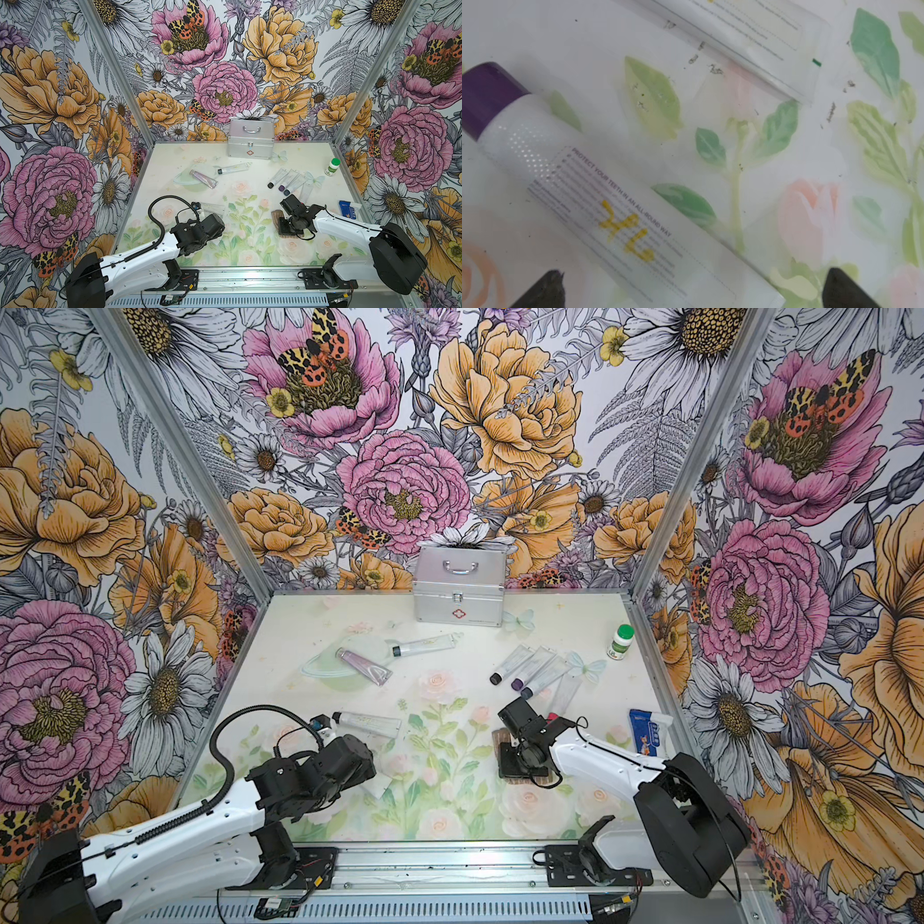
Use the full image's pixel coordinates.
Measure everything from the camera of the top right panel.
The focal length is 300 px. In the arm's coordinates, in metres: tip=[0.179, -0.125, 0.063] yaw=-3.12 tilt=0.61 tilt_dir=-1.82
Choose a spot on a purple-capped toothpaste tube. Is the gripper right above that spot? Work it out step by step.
Purple-capped toothpaste tube: pixel (611, 212)
Going straight down, the gripper lands at: (684, 253)
Error right in the image ≈ -0.031 m
Error up in the image ≈ 0.019 m
Image right, in the arm's axes = (cos(yaw), sin(yaw)) = (cos(-3.12), sin(-3.12)) = (-1.000, -0.022)
Image up, in the arm's axes = (-sin(yaw), cos(yaw)) = (0.022, -1.000)
Move = error right * image right + error up * image up = -0.031 * (-1.000, -0.022) + 0.019 * (0.022, -1.000) = (0.031, -0.018) m
Goal = tip + move = (0.179, -0.125) + (0.031, -0.018) = (0.210, -0.143) m
Distance to move = sqrt(0.031^2 + (-0.018)^2) = 0.036 m
Lined up (within 0.02 m)? 0.036 >= 0.02, so no
